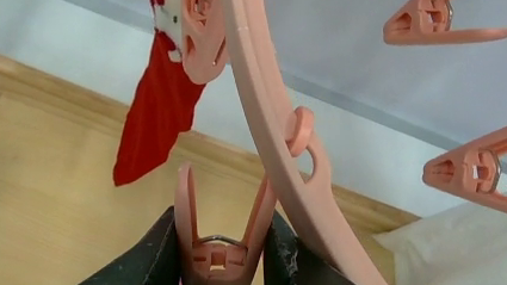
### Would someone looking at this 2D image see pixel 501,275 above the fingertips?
No.

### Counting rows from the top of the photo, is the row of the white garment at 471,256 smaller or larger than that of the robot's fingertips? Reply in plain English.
The row number is larger for the white garment at 471,256.

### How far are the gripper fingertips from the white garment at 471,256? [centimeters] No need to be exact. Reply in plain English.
I'd put it at 37 cm.

